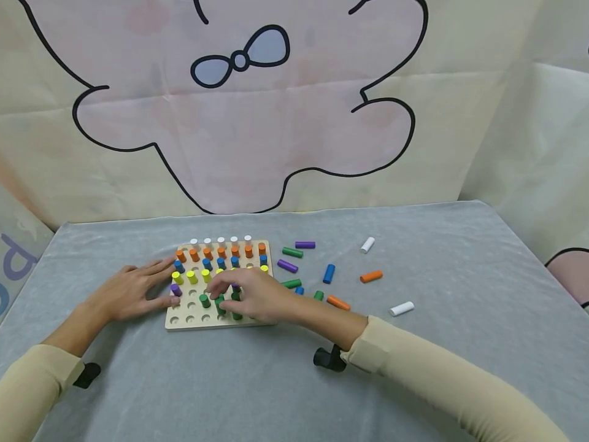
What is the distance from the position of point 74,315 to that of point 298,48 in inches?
21.60

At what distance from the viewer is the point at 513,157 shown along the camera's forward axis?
64.7 centimetres

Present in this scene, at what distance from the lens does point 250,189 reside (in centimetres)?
61.4

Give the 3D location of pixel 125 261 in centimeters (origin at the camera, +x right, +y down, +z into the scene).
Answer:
(-34.5, 9.3, 54.3)

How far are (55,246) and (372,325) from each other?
0.657 metres

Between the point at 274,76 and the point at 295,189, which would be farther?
the point at 295,189

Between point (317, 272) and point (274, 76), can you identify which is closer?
point (274, 76)

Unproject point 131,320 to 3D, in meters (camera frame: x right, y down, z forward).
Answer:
(-0.278, 0.189, 0.454)

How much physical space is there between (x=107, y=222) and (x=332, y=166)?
0.537 meters

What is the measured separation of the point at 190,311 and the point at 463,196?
0.673m

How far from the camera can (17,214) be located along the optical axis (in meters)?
0.498

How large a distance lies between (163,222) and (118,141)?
8.47 inches

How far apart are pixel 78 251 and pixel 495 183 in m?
0.931

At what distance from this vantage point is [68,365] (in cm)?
31.3

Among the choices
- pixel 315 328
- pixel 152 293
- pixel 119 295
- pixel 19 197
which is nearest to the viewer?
pixel 315 328

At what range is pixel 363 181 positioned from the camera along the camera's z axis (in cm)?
65.4

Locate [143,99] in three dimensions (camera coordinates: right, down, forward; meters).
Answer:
(-0.260, -0.231, 0.463)

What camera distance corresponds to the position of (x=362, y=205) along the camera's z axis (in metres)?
0.698

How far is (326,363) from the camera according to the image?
0.390m

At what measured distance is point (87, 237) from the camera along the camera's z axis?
587 mm

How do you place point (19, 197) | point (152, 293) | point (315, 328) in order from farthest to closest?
point (19, 197) → point (152, 293) → point (315, 328)

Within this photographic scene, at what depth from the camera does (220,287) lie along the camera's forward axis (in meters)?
0.413

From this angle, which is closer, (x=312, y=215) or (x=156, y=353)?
(x=156, y=353)
